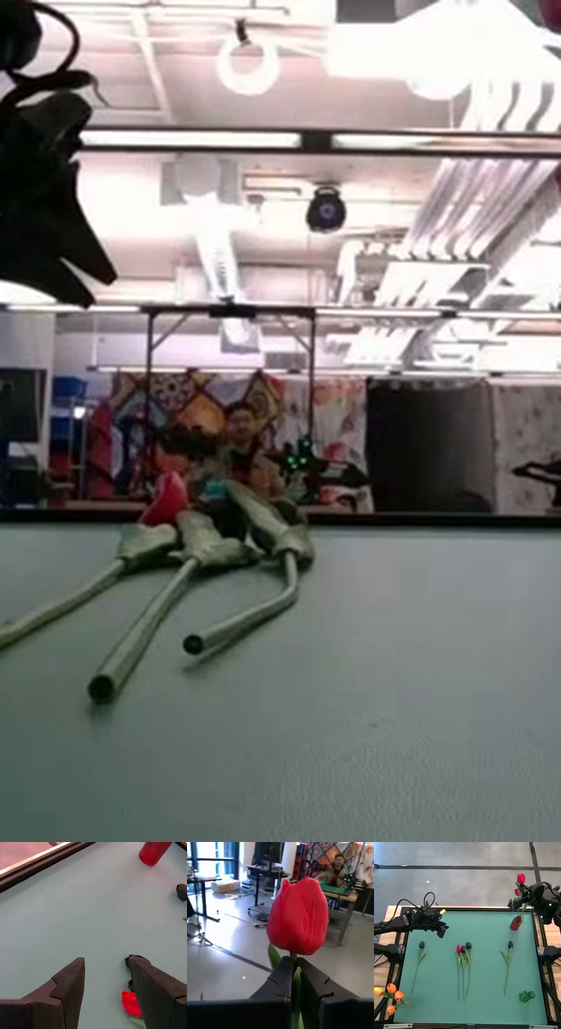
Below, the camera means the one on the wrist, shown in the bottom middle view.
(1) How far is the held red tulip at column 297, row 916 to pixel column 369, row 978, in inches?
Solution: 102.2 in
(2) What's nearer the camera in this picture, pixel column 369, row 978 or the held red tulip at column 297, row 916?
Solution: the held red tulip at column 297, row 916
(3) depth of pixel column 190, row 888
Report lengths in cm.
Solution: 352.2 cm
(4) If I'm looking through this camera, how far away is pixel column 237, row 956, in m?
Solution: 2.373 m
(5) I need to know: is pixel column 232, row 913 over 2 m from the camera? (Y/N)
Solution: Y
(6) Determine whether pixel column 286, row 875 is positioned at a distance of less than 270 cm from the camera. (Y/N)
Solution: N
